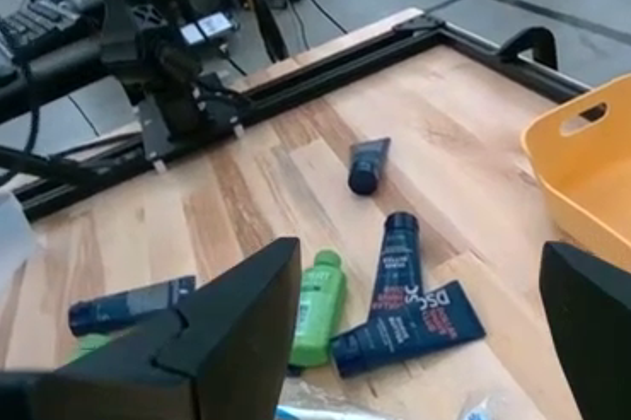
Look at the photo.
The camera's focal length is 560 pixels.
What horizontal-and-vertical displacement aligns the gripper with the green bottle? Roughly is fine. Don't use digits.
forty-nine millimetres left and one hundred eighty-two millimetres down
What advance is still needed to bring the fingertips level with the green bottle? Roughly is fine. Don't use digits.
two hundred fifty millimetres
